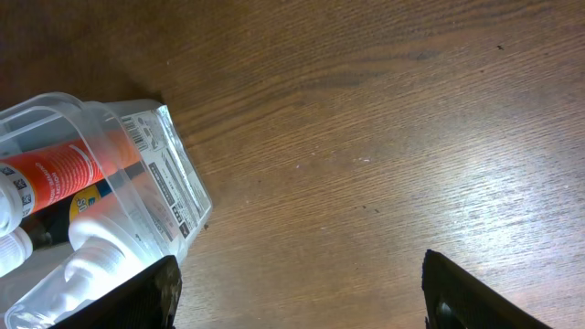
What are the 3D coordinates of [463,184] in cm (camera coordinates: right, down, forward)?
(14.0, 1.7, 23.7)

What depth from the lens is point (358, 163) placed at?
241 millimetres

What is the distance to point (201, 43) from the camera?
8.86 inches

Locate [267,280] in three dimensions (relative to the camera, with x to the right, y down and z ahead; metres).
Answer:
(-0.022, 0.113, 0.287)

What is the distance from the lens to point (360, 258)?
269mm

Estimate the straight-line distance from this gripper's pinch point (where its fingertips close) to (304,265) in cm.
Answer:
19.3

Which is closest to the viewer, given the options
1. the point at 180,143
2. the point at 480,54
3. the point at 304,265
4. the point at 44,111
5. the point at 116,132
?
the point at 44,111

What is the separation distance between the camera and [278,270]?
0.282 m

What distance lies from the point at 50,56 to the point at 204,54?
0.430 ft

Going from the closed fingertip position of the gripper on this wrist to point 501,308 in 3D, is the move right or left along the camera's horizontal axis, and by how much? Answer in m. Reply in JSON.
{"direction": "right", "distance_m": 0.043}

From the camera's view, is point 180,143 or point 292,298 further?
point 292,298

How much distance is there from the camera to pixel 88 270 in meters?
0.150

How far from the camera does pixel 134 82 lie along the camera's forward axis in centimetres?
24.0

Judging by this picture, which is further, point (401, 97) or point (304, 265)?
point (304, 265)

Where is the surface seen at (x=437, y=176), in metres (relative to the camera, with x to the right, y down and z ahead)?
(0.119, 0.011, 0.238)

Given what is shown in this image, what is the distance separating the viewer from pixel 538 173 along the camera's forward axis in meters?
0.228

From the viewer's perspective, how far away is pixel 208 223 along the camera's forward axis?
10.80 inches

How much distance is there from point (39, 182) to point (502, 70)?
28.8 centimetres

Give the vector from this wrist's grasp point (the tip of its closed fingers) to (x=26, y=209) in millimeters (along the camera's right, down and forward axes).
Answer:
(-118, -14, 37)

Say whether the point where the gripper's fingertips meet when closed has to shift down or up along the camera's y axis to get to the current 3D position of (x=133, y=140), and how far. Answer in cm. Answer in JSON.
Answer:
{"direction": "up", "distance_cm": 4.9}

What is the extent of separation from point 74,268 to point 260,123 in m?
0.151

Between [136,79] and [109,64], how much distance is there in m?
0.025

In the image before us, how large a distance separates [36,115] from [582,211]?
1.232ft

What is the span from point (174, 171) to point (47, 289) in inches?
3.88

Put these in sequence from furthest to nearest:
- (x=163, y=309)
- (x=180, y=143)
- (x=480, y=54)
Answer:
(x=180, y=143) → (x=480, y=54) → (x=163, y=309)

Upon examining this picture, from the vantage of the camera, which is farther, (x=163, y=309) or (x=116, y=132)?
(x=116, y=132)

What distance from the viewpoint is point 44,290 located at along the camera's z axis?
0.143 meters
